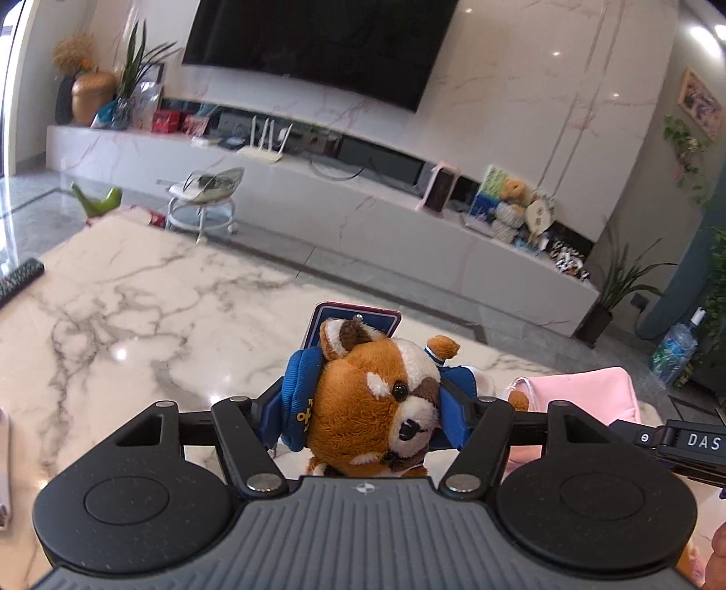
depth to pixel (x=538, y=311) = 1.53 m
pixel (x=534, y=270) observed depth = 1.43 m
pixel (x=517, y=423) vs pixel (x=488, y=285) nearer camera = pixel (x=517, y=423)
